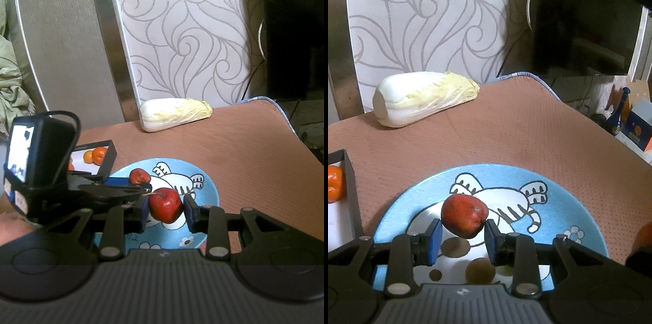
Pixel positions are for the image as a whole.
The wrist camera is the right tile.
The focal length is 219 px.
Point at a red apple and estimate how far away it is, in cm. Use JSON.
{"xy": [464, 215], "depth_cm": 14.5}
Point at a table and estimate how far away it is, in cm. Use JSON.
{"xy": [522, 137], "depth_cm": 33.1}
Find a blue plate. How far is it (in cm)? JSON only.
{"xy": [574, 206], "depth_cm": 19.6}
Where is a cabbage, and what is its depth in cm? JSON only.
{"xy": [423, 98], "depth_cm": 31.8}
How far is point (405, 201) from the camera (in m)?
0.196
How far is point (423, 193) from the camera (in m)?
0.209
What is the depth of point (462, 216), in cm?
14.5
